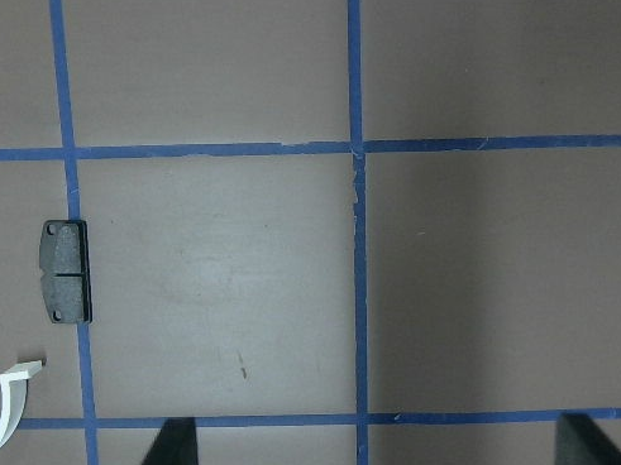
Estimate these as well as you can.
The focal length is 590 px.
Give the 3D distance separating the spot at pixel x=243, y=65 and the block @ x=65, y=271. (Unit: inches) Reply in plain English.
Estimated: 9.0 inches.
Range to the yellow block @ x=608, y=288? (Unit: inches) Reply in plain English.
I can't spot any yellow block.
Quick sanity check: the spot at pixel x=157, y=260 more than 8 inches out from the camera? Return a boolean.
True
